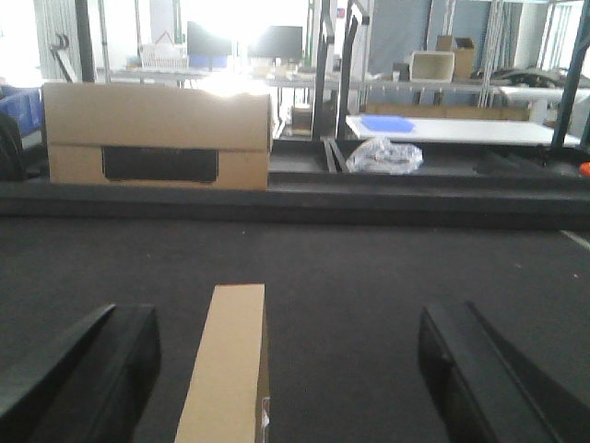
Input: Between the crumpled plastic bag and the large cardboard box, which is at greater depth?
Output: crumpled plastic bag
Input: the large cardboard box how wide
Measure in cm.
Output: 22
Input: What's the overall length of the large cardboard box? Measure in cm.
Output: 47
